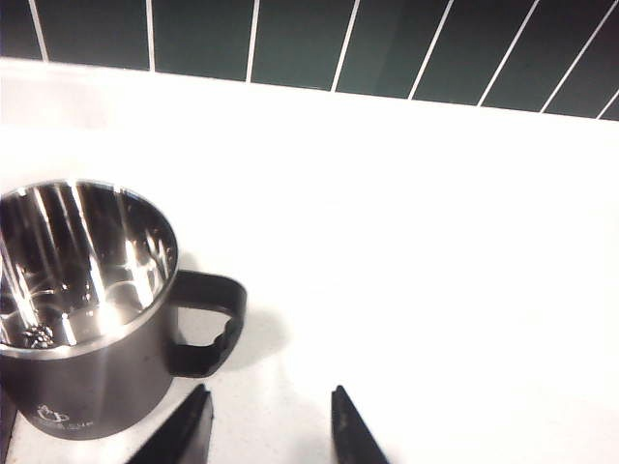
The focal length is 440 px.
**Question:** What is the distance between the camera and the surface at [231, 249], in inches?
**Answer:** around 13.0 in

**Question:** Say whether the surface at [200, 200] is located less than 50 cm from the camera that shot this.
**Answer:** yes

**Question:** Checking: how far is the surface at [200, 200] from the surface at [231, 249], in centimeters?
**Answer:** around 5.5 cm

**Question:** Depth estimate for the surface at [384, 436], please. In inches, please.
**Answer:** around 10.4 in

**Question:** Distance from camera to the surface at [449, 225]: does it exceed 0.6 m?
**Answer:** no

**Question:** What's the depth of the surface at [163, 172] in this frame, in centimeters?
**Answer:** around 36.8 cm

